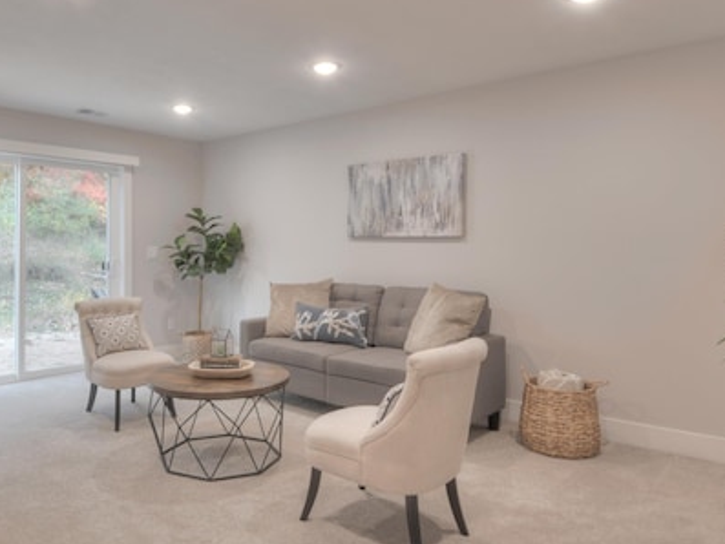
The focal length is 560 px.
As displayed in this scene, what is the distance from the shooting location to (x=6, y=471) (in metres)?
2.96

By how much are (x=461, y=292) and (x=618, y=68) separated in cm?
178

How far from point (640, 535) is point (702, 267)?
5.55ft

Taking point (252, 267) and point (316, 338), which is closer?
point (316, 338)

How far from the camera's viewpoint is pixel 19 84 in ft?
13.0

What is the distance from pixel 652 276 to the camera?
3.71 metres

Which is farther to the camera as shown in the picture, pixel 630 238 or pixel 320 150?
pixel 320 150

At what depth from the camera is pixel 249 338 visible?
4.73 meters

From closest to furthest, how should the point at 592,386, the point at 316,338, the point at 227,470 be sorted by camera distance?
the point at 227,470, the point at 592,386, the point at 316,338

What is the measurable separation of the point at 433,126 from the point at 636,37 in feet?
5.14

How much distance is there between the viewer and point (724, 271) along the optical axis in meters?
3.52

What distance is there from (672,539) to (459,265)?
7.50 ft

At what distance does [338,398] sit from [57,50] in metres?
2.96

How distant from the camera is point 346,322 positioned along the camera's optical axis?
4.47 meters

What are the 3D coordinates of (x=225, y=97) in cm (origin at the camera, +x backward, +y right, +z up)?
(-445, -113, 143)

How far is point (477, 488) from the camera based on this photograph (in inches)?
121

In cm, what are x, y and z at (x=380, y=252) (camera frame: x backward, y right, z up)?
(-493, 14, 17)

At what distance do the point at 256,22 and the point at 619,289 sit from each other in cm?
278

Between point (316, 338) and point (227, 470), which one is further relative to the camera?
point (316, 338)

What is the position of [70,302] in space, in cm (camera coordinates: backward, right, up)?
(-531, -290, -30)

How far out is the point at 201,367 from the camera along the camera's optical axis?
320 cm

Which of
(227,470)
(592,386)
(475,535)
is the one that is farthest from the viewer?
(592,386)

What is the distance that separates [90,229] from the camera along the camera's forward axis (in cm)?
544
